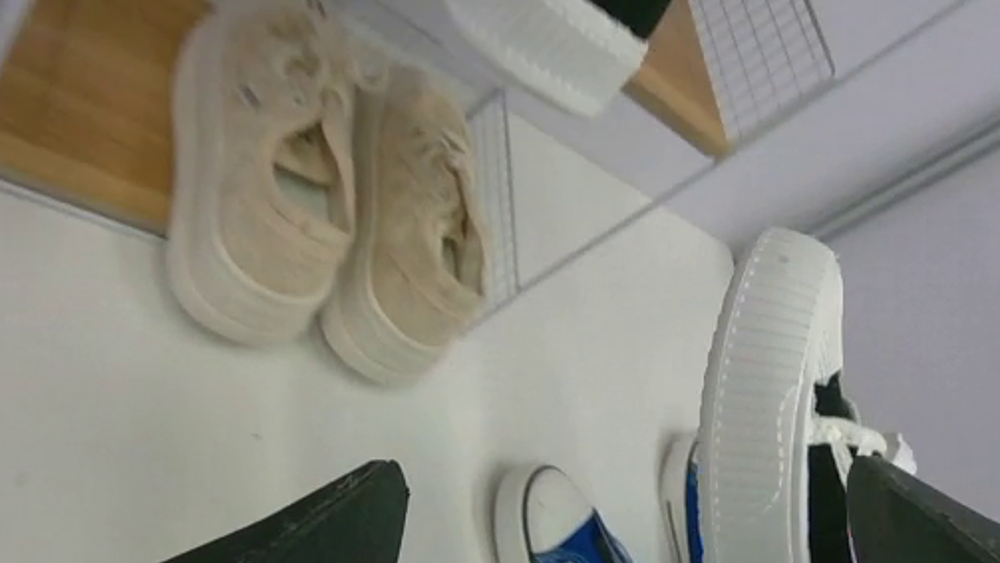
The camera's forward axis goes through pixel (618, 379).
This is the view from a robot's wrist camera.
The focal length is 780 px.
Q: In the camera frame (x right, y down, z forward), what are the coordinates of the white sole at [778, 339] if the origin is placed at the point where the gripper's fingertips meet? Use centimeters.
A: [4.6, -3.1, 8.1]
